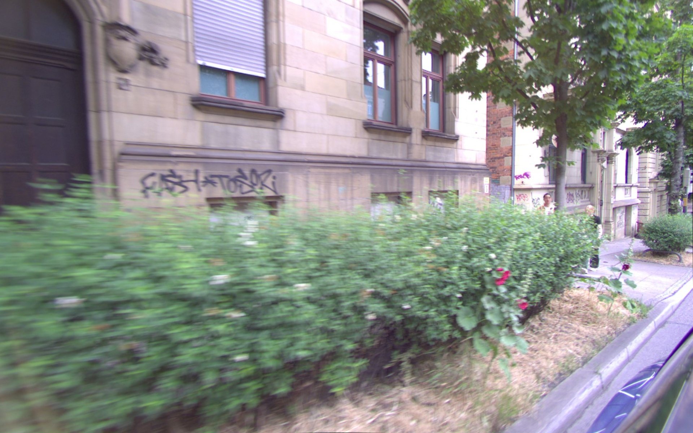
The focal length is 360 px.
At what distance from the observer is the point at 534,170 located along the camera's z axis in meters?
11.1

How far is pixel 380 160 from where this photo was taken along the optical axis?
259 inches

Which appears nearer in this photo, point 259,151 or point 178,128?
point 178,128

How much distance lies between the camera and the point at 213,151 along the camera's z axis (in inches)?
181

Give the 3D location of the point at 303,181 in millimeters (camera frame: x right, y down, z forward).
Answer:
(-586, -448, 5445)

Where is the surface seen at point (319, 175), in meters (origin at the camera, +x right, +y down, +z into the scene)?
(-0.36, -0.56, 5.66)

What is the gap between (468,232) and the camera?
8.91 feet

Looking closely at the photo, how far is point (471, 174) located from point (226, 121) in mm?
5987

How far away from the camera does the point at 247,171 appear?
4.88m

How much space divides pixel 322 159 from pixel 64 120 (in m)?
3.27

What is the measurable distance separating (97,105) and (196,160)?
44.5 inches

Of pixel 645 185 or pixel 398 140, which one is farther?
pixel 645 185

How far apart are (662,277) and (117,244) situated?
34.5 feet

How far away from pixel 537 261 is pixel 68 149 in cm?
997

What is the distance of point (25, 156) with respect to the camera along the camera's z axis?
12.3ft

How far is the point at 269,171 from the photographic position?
5072 millimetres

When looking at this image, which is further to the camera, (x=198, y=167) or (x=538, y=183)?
(x=538, y=183)

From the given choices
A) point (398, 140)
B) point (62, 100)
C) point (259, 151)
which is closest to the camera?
point (62, 100)

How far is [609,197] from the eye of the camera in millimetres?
16529

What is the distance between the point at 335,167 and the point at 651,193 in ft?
84.7

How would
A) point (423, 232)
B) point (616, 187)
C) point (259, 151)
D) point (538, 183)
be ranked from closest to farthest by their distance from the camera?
point (423, 232) < point (259, 151) < point (538, 183) < point (616, 187)

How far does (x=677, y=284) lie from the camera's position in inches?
284

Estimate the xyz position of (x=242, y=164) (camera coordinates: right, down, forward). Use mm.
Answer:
(-1337, -621, 4804)
